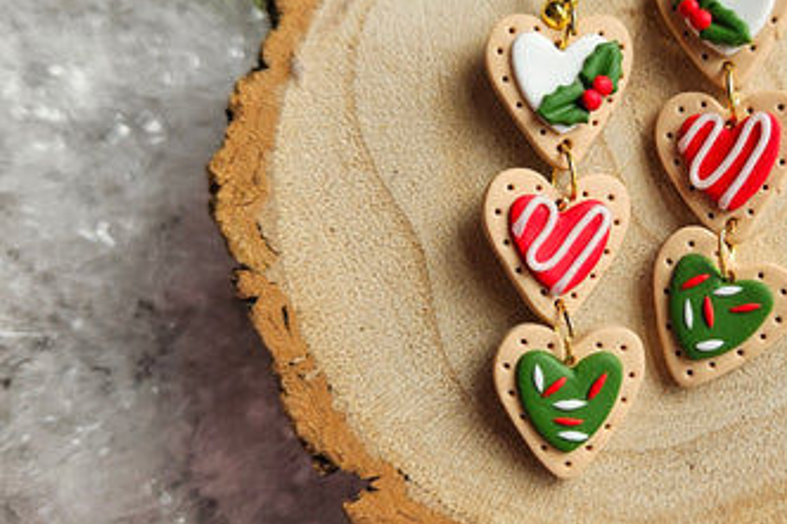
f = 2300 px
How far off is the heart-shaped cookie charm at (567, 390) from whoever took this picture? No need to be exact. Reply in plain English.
The camera sees the heart-shaped cookie charm at (567, 390) at a depth of 26 cm.
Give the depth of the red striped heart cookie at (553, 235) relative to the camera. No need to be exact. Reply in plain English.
Along the camera's viewing axis, the red striped heart cookie at (553, 235) is 27 cm out.
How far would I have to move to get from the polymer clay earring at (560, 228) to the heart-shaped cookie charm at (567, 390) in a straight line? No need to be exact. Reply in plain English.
The direct distance between the polymer clay earring at (560, 228) and the heart-shaped cookie charm at (567, 390) works out to 2 cm.
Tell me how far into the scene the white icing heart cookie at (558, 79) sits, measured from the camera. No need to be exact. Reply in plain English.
The camera is separated from the white icing heart cookie at (558, 79) by 27 cm.
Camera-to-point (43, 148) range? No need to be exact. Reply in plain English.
The image puts point (43, 148) at a depth of 30 cm.
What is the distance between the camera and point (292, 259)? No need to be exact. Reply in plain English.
The depth at point (292, 259) is 26 cm.
